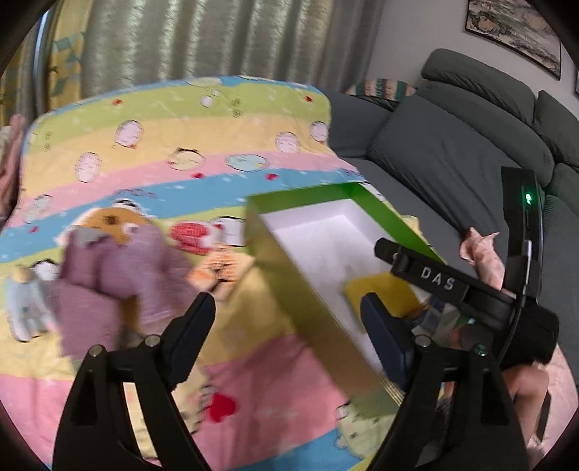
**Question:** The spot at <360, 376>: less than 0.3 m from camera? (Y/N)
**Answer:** Y.

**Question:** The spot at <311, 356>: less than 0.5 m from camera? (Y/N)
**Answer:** Y.

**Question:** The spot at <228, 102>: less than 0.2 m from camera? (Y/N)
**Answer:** N.

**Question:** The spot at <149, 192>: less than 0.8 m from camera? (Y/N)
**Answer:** Y.

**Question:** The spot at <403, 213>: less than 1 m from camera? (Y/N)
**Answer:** Y.

